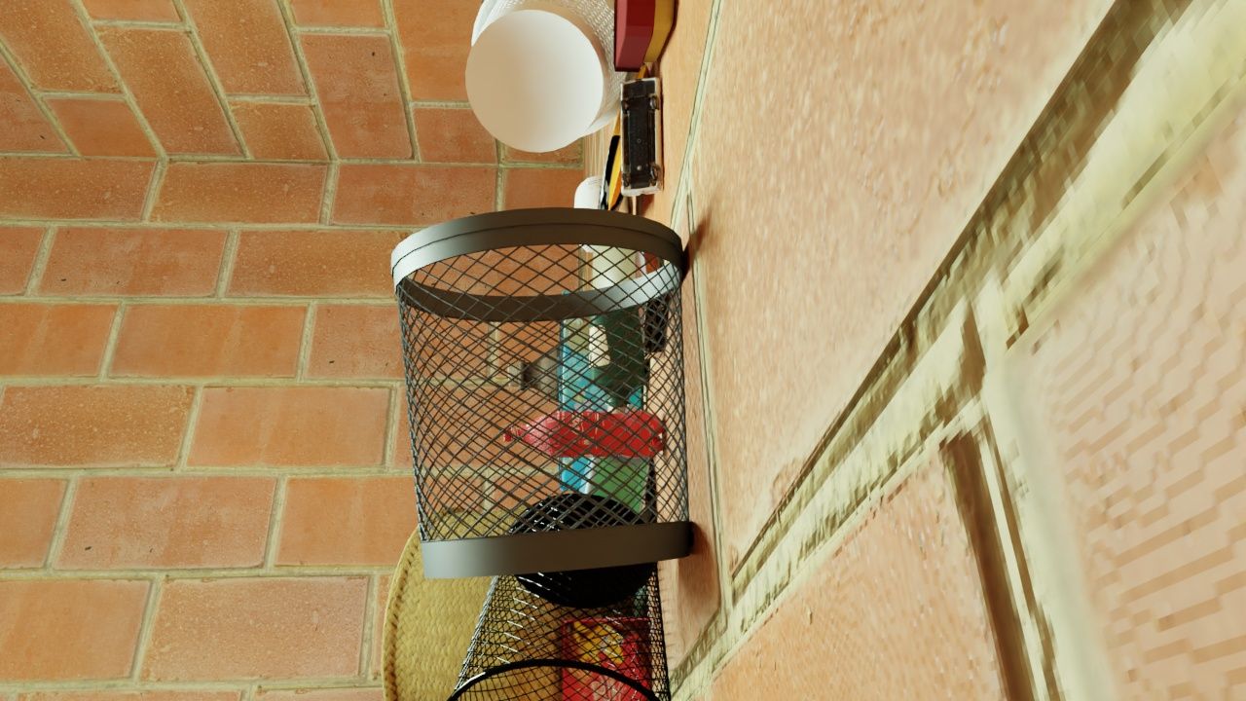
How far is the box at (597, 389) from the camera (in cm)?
101.1
